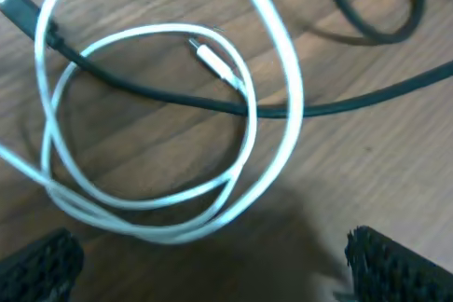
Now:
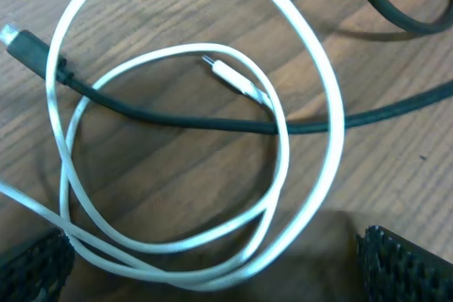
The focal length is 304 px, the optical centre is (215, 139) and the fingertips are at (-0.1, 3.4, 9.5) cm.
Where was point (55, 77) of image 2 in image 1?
[45, 41]
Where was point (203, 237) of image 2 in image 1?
[173, 198]
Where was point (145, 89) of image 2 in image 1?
[132, 62]
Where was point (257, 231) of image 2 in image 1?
[219, 197]
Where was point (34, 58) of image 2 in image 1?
[24, 19]
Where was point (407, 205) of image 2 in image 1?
[349, 187]
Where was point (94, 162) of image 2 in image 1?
[78, 125]
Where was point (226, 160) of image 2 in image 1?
[201, 135]
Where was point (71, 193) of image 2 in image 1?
[54, 152]
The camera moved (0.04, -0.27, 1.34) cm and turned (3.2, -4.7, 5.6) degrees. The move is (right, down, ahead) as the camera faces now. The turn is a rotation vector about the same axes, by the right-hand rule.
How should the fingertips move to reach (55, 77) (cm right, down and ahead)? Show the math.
Match in image 1: (45, 41)
Lens distortion: small
Without the rotation = (45, 41) rotated by (-3.2, 4.7, -5.6) degrees = (71, 78)
Shift in x = 71 - 55 = 16 px
Pixels from centre = 71 - 215 = -144 px
Depth = (focal length × move right - pixels from centre × move ahead) / shift = (304 × 0.04 - (-144) × 1.34) / 16 = (12.16 - (-192.96)) / 16 = 205.12 / 16 = 12.8 cm
Right of the camera = (x - centre x) × depth / focal length = (55 - 215) × 12.8 / 304 = -6.7 cm
Down from the camera = (y - centre y) × depth / focal length = (77 - 139) × 12.8 / 304 = -2.6 cm
Offset = (right, down, depth) - fingertips = (-6.7, -2.6, 12.8) - (-0.1, 3.4, 9.5) = (-6.6, -6.0, 3.3) cm
Would the fingertips close on that exact spot? no
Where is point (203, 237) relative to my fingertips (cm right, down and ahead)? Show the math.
Match in image 1: (173, 198)
Lens distortion: small
Without the rotation = (173, 198) rotated by (-3.2, 4.7, -5.6) degrees = (205, 218)
Shift in y = 218 - 237 = -19 px
Pixels from centre = 218 - 139 = 79 px
Depth = (focal length × move down - pixels from centre × move ahead) / shift = (304 × (-0.27) - 79 × 1.34) / (-19) = (-82.08 - 105.86) / (-19) = -187.94 / (-19) = 9.9 cm
Right of the camera = (x - centre x) × depth / focal length = (203 - 215) × 9.9 / 304 = -0.4 cm
Down from the camera = (y - centre y) × depth / focal length = (237 - 139) × 9.9 / 304 = 3.2 cm
Offset = (right, down, depth) - fingertips = (-0.4, 3.2, 9.9) - (-0.1, 3.4, 9.5) = (-0.3, -0.2, 0.4) cm
Would the fingertips close on that exact spot? yes
